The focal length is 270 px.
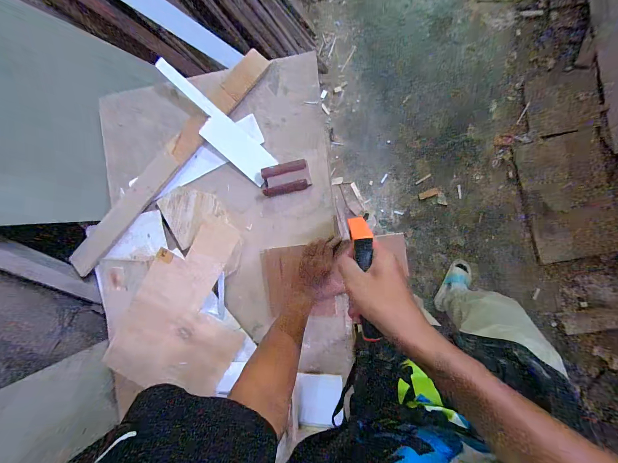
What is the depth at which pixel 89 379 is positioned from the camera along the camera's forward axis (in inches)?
26.16

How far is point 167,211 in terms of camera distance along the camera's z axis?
62.7cm

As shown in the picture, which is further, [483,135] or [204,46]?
[483,135]

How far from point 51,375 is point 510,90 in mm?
1850

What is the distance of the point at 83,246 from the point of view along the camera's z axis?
0.672 meters

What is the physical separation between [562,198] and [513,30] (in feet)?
2.547

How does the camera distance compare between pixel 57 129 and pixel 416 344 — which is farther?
pixel 57 129

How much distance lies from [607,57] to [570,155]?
1.191 ft

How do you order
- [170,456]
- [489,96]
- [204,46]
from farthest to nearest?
[489,96], [204,46], [170,456]

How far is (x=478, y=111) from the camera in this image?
3.964 feet

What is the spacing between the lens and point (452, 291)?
1270 mm

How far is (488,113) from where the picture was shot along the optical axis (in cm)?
120.6

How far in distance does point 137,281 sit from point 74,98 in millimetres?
553

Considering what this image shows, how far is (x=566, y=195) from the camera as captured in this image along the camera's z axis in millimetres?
1117

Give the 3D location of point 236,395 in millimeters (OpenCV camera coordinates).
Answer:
(-81, 182, 295)

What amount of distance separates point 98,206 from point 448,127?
1448 millimetres

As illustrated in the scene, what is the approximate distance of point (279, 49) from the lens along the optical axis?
1.120 m

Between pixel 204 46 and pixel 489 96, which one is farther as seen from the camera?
pixel 489 96

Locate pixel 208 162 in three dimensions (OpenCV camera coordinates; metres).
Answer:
(-0.235, -0.161, 0.619)

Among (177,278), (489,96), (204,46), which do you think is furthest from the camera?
(489,96)

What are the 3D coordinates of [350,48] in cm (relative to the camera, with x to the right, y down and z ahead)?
(20.1, -88.8, 128.9)

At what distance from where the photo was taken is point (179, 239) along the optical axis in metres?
0.622

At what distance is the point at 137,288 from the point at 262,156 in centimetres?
42.5
